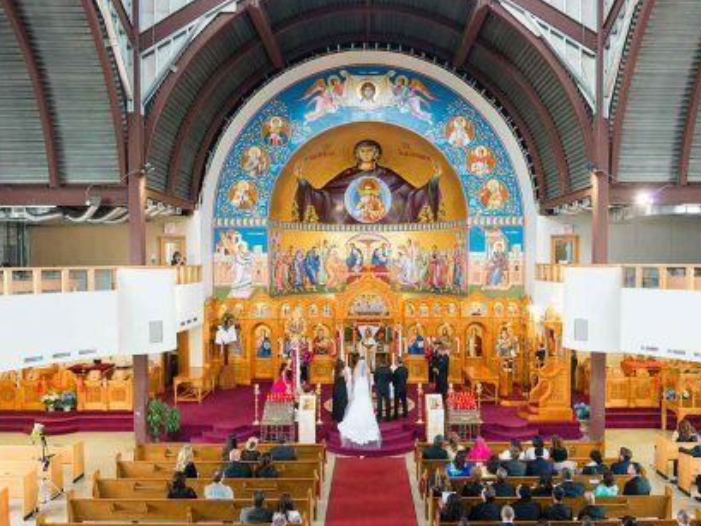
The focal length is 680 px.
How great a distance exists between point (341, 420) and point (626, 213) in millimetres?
12155

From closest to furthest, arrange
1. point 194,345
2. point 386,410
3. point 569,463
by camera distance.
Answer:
point 569,463, point 386,410, point 194,345

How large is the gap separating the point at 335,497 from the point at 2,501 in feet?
20.9

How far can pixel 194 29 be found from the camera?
60.3 feet

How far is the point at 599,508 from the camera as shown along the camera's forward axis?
10.4 meters

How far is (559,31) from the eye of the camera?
18.1 metres

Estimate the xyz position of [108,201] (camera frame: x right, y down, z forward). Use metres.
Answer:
(-6.53, -1.65, 18.53)

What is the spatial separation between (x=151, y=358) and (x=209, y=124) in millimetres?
8027

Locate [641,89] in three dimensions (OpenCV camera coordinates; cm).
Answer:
(750, -444, 1734)

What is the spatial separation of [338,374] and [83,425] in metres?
8.46

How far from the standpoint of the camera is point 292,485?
12.4 metres

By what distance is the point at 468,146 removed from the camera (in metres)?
24.0

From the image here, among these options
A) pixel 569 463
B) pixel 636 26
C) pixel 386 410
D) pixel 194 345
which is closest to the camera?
pixel 569 463

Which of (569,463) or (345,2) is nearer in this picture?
(569,463)

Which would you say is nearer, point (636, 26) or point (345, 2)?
point (636, 26)

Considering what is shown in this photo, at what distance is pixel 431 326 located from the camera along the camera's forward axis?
2449 cm

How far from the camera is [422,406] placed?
20276 millimetres

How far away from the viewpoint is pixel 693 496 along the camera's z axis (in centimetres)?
1415

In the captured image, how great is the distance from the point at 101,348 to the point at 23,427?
6.30 meters

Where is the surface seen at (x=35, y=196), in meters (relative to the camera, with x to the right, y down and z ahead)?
(-8.57, -1.80, 18.71)

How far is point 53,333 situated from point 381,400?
8.78 meters

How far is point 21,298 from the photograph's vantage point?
580 inches
